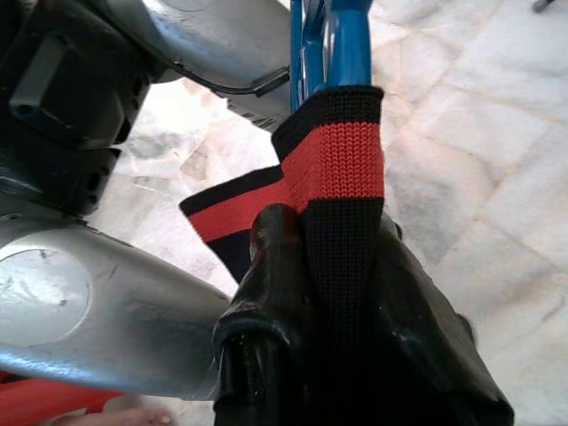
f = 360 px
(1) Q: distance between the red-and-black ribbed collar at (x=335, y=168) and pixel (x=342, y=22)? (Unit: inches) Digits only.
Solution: 1.1
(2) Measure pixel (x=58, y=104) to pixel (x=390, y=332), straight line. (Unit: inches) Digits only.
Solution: 9.1
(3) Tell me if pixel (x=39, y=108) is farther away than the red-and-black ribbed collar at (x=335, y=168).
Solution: Yes
